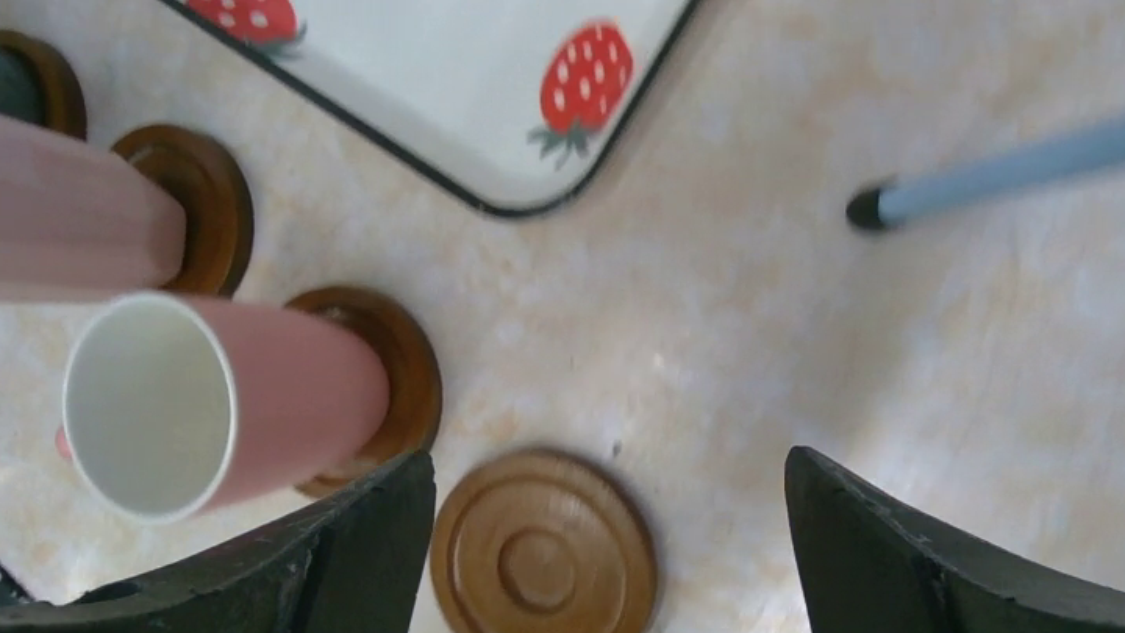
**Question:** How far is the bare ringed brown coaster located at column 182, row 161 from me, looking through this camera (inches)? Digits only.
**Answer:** 14.0

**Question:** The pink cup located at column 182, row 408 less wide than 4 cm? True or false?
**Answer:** false

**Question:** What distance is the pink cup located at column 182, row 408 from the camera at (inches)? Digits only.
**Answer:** 10.8

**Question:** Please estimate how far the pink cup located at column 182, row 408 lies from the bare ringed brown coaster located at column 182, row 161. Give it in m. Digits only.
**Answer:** 0.162

